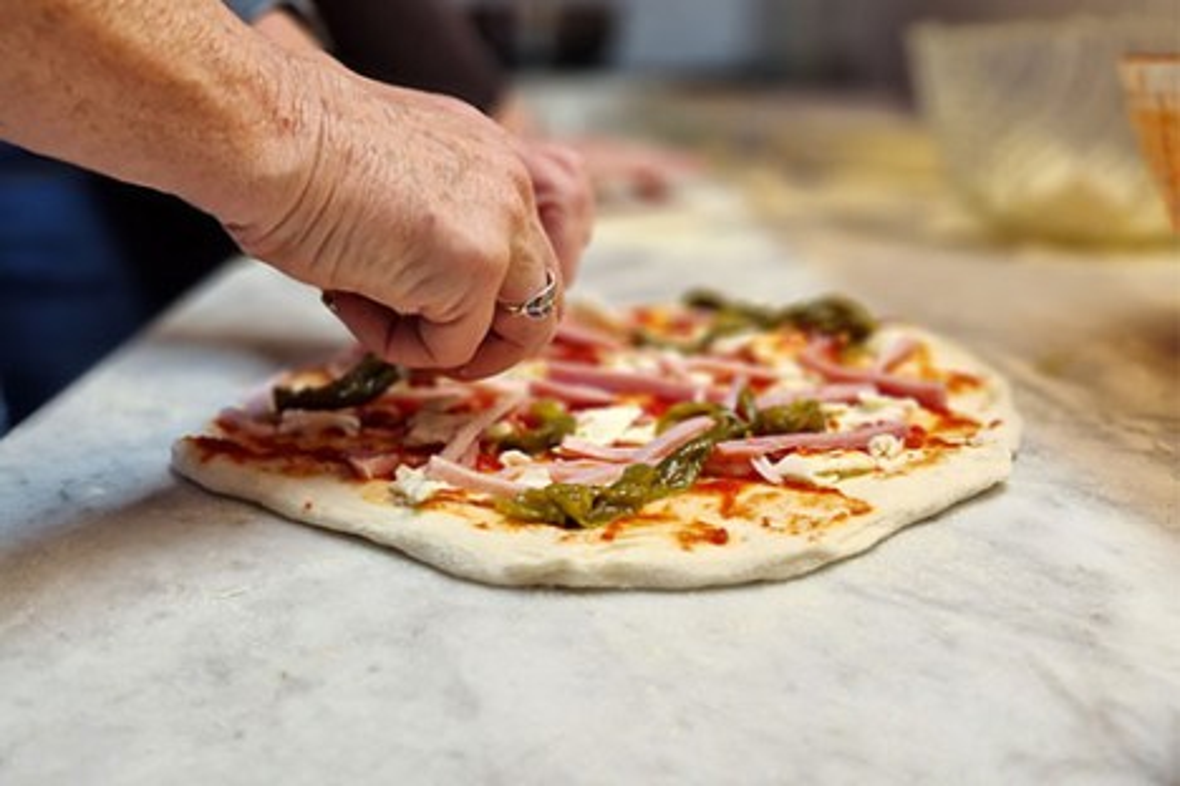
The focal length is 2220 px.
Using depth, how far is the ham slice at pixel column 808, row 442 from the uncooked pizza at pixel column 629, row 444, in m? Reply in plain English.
distance from the ham slice at pixel column 808, row 442 to the uncooked pizza at pixel column 629, row 444 is roughly 0.065 m

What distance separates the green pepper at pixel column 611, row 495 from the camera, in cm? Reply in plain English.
From the lens, the green pepper at pixel column 611, row 495 is about 74.5 cm away.

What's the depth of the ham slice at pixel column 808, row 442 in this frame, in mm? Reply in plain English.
From the lens, the ham slice at pixel column 808, row 442 is about 791 mm away.

